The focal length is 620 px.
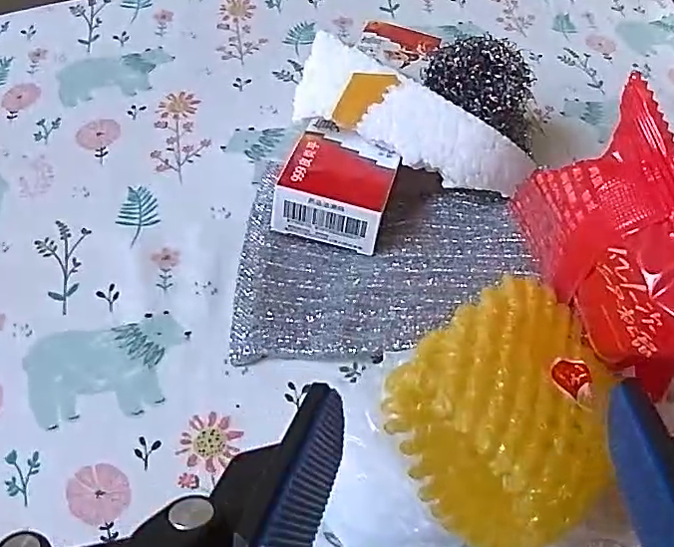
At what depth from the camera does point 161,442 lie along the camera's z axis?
0.193m

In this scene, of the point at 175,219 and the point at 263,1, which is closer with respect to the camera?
the point at 175,219

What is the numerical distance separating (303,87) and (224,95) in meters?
0.083

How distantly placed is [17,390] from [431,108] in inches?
7.19

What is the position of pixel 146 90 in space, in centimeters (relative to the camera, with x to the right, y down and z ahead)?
(-10.0, -8.9, 29.1)

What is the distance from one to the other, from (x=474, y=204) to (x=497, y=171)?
1.7 centimetres

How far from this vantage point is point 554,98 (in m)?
0.313

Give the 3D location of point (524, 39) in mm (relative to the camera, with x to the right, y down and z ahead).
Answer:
(110, -144, 343)

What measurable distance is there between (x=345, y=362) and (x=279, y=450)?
11.5 cm

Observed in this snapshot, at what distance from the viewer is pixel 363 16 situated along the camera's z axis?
1.105 feet

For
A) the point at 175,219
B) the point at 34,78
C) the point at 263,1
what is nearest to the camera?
the point at 175,219

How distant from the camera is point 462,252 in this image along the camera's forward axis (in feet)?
0.733

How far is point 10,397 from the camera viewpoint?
19.6 cm

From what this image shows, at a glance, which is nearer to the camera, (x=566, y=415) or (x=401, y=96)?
(x=566, y=415)

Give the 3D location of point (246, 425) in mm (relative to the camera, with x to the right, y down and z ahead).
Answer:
(-31, 50, 198)

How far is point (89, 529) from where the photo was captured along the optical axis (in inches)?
6.79

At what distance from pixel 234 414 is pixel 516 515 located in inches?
4.36

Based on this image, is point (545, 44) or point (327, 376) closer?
point (327, 376)

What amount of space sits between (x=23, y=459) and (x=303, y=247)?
0.129 meters

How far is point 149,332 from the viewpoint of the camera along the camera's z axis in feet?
0.710

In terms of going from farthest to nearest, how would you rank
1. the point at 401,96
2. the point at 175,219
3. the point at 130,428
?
1. the point at 175,219
2. the point at 401,96
3. the point at 130,428

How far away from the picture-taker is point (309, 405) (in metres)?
0.112

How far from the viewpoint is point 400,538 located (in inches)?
6.96
